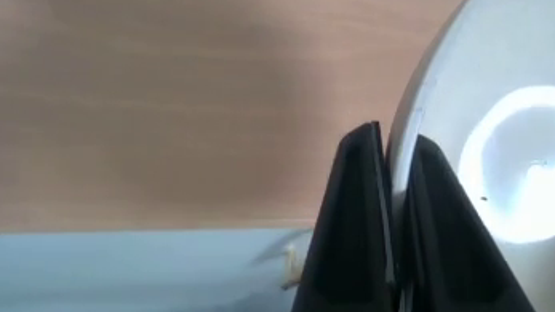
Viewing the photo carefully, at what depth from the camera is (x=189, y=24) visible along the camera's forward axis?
264 mm

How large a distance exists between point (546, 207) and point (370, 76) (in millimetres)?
146

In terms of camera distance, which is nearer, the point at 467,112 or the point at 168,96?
the point at 467,112

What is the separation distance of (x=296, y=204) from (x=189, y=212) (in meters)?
0.05

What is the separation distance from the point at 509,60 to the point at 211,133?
142 millimetres

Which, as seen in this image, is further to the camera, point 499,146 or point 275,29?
point 275,29

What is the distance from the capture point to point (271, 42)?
274mm

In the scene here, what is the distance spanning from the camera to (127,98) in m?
0.24

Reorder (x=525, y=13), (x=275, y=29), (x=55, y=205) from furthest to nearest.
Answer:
(x=275, y=29) → (x=55, y=205) → (x=525, y=13)

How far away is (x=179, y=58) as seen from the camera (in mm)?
255

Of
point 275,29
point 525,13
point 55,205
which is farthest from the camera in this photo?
point 275,29

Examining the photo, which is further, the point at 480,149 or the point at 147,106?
the point at 147,106

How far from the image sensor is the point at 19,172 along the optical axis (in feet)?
0.70

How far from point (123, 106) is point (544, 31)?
17.2 cm

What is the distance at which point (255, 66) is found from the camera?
0.870ft

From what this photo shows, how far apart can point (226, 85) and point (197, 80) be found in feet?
0.04

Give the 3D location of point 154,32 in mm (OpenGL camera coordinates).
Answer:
(-57, 58, -257)

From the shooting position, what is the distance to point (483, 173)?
0.15 metres

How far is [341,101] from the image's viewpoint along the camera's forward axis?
27.1 centimetres

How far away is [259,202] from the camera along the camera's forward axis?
0.23m

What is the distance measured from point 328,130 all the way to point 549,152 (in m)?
0.12

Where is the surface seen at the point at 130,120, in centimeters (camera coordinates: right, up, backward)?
(-6.2, 1.5, -23.5)

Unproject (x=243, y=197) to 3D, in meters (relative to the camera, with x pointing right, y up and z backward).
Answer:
(-0.014, -0.018, -0.234)
